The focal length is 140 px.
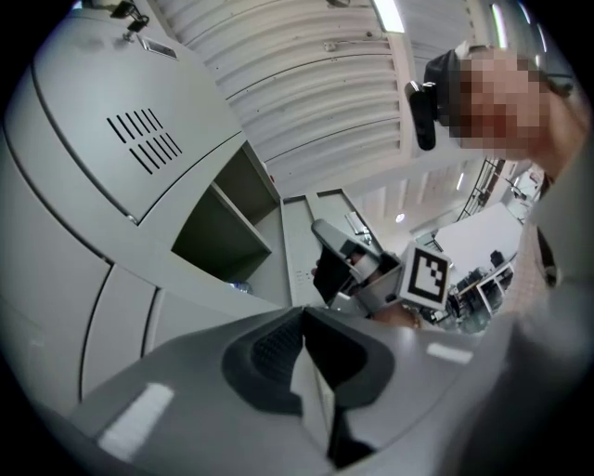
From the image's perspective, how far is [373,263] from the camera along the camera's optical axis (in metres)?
0.13

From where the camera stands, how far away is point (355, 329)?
6.4cm

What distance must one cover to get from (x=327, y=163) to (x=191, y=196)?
1488 mm

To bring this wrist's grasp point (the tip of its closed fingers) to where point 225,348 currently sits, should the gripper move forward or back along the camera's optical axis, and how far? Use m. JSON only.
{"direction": "back", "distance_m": 0.062}

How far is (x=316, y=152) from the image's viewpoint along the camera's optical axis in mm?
1252

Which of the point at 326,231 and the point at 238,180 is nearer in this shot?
the point at 326,231

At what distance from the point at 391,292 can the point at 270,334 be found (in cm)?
11.3

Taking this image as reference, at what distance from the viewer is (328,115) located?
990 mm

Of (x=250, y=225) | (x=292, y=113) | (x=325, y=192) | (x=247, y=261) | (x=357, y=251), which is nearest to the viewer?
(x=357, y=251)

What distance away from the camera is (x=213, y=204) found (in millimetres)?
265

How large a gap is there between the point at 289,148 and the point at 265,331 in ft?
4.68

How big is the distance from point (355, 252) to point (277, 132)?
1.33 metres

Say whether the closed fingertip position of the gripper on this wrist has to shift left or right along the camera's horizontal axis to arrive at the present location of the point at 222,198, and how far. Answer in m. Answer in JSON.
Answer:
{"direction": "left", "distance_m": 0.161}

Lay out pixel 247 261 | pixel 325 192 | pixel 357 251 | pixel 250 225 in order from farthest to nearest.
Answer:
pixel 325 192, pixel 247 261, pixel 250 225, pixel 357 251

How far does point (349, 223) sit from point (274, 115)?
116.7 cm

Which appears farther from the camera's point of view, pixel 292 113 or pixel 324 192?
pixel 292 113

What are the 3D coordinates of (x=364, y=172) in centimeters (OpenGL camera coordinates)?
(72.8, 71.3, -137.0)

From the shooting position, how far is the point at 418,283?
10.1cm

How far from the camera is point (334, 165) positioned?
4.506ft

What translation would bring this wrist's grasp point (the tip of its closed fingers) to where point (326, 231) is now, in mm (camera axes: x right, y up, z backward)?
(25, 61, -50)

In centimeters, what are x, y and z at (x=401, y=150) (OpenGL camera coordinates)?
(118.7, 100.1, -123.2)

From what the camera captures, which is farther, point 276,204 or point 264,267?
point 276,204

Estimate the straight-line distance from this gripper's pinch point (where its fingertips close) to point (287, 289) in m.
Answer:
0.21

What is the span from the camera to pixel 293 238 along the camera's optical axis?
0.41 metres

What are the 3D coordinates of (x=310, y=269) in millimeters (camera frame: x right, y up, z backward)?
(31, -77, -332)

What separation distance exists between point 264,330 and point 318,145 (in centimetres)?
148.3

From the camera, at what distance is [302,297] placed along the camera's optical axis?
292 millimetres
